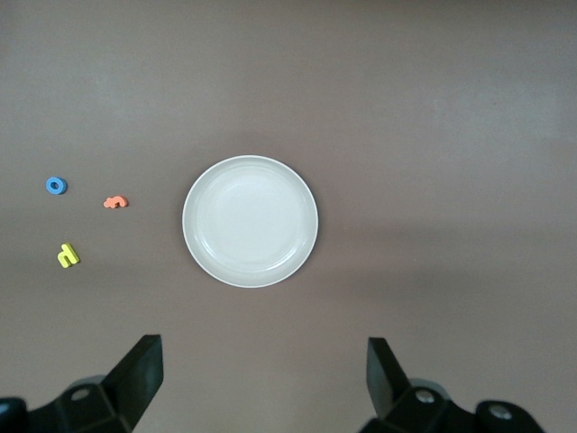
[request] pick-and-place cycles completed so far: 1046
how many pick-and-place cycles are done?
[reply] 1046 cycles are done so far.
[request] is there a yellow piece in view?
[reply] Yes, there's a small yellow one on the left.
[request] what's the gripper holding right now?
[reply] nothing, it's empty
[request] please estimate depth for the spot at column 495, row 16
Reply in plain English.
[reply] It's 49.8 centimeters away.
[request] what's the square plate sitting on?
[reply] plate is round, on a plain greyish surface
